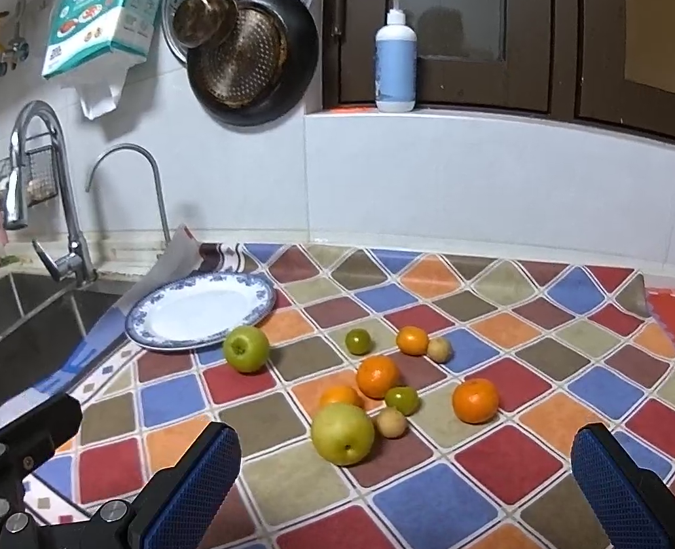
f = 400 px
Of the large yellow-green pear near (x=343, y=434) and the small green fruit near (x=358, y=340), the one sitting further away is the small green fruit.
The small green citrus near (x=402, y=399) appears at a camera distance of 33cm.
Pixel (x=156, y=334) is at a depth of 48cm.
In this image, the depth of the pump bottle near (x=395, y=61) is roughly 51cm.
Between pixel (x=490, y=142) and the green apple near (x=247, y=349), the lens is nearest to the green apple near (x=247, y=349).
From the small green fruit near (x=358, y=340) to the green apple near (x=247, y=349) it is 12cm.
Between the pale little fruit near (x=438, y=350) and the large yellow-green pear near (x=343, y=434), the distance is 16cm.
